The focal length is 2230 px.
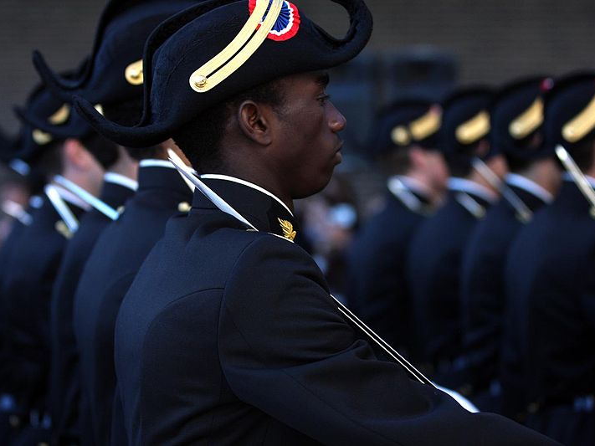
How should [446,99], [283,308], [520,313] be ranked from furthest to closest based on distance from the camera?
[446,99] → [520,313] → [283,308]

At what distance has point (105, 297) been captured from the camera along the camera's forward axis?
605 centimetres

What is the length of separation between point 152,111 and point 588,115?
4.10m

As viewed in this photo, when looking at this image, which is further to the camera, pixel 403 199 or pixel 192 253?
pixel 403 199

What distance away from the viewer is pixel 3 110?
22.9m

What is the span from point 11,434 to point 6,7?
43.2ft

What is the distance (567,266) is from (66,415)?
6.09ft

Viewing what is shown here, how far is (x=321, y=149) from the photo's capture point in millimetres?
4543

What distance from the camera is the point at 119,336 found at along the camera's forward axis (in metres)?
4.73

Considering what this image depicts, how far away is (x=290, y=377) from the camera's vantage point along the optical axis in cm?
389

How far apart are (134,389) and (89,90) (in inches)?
92.7

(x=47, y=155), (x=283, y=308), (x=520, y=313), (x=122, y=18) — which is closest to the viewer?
(x=283, y=308)

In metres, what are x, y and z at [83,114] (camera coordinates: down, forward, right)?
(-0.23, 4.65, -0.45)

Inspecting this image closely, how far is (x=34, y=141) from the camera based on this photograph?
10.9 meters

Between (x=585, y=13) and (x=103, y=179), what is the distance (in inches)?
539

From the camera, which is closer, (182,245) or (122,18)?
(182,245)

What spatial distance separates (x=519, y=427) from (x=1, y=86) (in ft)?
63.8

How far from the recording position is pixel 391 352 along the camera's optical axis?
14.0 ft

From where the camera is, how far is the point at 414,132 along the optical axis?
13.7 metres

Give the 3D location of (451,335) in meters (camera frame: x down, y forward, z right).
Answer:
(0.59, 11.68, 0.81)

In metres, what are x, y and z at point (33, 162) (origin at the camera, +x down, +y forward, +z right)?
(-0.30, 11.12, -1.31)

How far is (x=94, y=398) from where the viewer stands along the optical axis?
20.4 ft

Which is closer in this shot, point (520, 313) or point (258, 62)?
point (258, 62)
